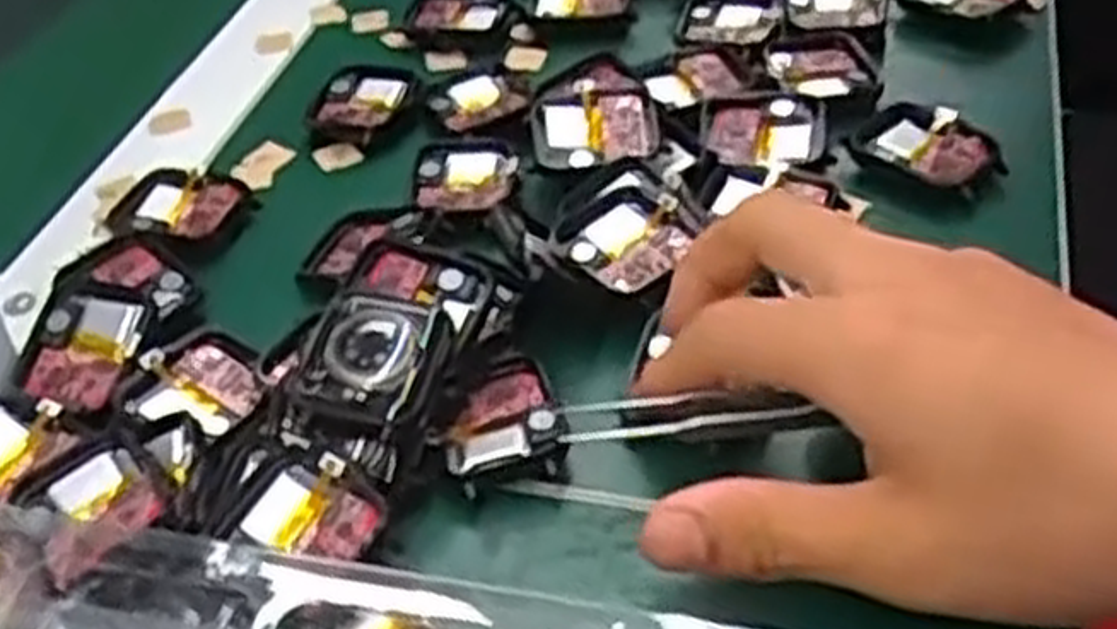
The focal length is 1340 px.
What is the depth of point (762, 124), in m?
0.466
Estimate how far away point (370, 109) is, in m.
0.510
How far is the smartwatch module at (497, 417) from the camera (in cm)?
37.0
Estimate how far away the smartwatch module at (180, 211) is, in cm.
46.9
